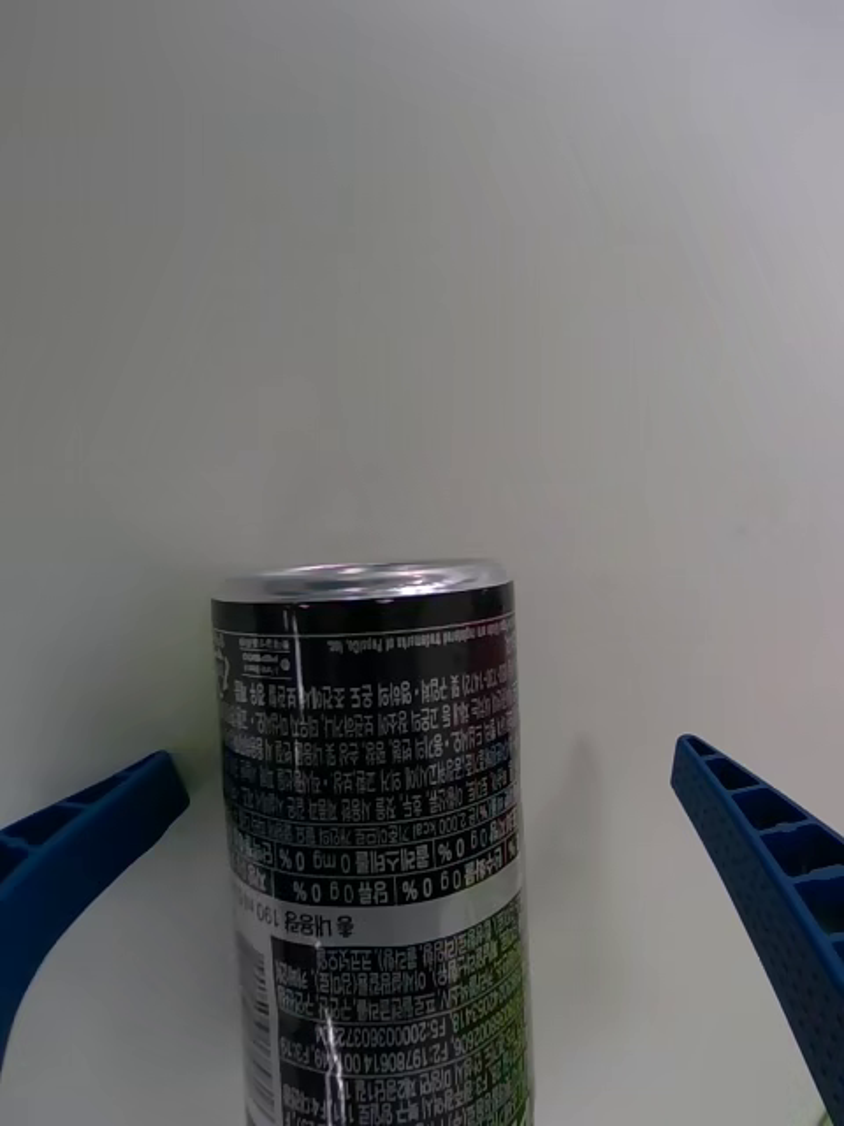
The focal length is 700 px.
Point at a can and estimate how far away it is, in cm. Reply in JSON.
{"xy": [370, 760], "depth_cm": 10.3}
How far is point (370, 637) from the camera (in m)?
0.103
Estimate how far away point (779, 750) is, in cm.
21.0
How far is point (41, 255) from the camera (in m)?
0.124
